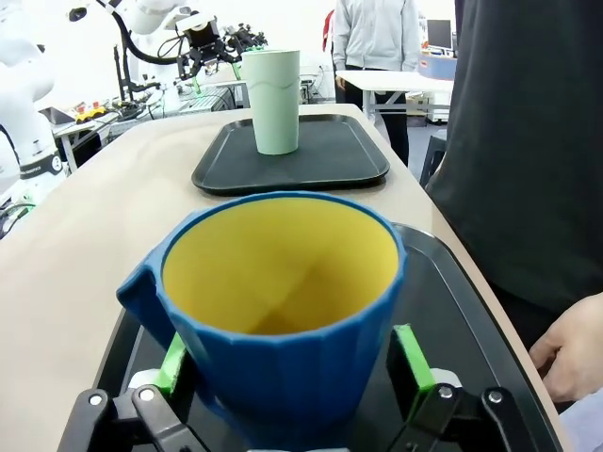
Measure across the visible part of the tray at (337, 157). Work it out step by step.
Real size ≈ 27.0 cm
Opposite edges: (201, 159), (378, 149)
Size in pixels = √((378 − 201)² + (159 − 149)²) = 177 px
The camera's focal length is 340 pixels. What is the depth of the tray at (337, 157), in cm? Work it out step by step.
Distance = focal length × real size ÷ size in pixels = 340 × 27.0 ÷ 177 = 51.9 cm
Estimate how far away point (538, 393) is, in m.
0.169
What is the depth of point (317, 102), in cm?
427.1
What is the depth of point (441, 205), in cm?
36.1
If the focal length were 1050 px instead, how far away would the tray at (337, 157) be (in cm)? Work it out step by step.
Distance = focal length × real size ÷ size in pixels = 1050 × 27.0 ÷ 177 = 160.2 cm
